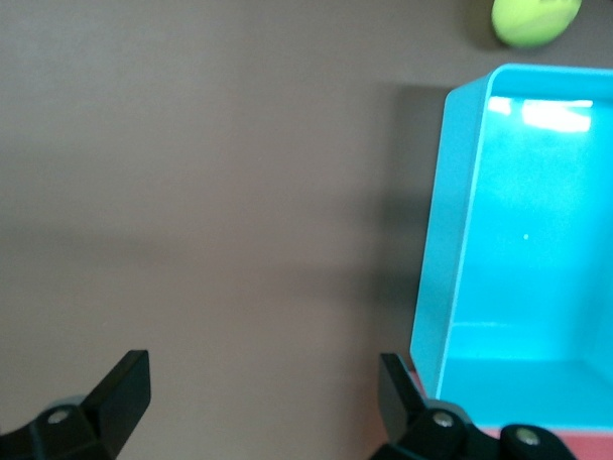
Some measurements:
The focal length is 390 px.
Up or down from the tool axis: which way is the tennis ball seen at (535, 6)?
up
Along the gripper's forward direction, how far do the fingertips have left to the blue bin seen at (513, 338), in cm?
27.6
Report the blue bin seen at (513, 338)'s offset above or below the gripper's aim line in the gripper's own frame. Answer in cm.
down: 11.3
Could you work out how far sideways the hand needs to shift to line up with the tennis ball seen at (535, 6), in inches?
right: 8.4
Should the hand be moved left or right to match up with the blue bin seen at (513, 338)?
right
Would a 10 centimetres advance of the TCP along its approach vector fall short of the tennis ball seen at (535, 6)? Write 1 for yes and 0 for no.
1
